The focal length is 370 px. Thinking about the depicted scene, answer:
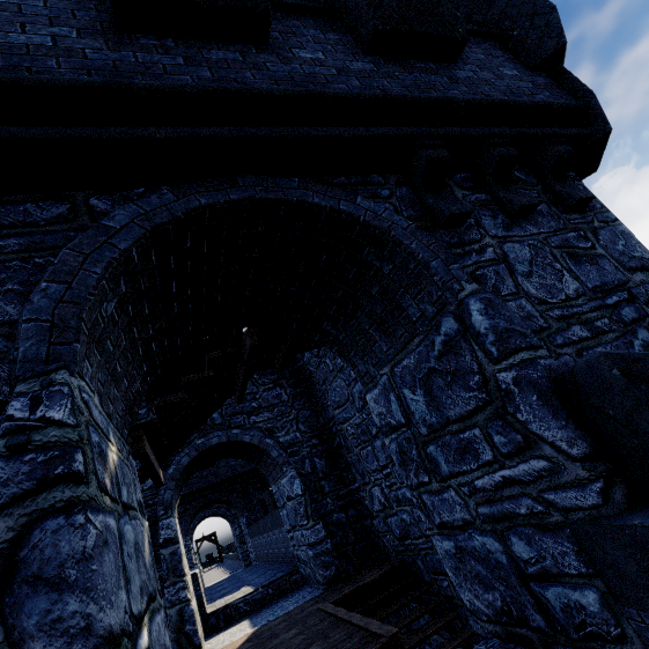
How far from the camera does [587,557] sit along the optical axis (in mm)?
2576

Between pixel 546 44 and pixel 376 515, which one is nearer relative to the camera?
pixel 546 44

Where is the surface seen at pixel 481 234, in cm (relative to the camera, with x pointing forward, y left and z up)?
(387, -160, 91)

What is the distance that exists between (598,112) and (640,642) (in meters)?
5.72

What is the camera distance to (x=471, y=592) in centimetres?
375

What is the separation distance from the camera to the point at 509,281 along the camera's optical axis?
3588 millimetres

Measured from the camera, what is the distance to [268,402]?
10.6m

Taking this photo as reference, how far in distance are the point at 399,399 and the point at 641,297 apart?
8.99 feet

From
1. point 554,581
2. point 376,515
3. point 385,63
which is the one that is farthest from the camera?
point 376,515

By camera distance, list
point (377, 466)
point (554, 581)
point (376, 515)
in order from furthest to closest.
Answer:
1. point (376, 515)
2. point (377, 466)
3. point (554, 581)

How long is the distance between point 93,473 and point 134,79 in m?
2.85

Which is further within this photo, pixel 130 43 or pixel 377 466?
pixel 377 466

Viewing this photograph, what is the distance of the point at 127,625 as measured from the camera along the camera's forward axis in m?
1.73

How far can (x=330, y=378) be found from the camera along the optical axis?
31.6ft

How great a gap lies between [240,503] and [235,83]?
2040 cm

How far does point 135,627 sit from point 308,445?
338 inches

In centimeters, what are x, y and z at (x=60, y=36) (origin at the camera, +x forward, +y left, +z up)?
(289, 206, 224)

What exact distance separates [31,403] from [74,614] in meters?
0.99

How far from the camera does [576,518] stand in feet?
8.50

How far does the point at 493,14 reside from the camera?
5.81m

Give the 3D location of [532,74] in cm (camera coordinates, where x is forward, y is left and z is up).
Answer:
(533, -285, 342)

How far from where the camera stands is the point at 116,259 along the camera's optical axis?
2.47m

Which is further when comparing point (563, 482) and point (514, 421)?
point (514, 421)
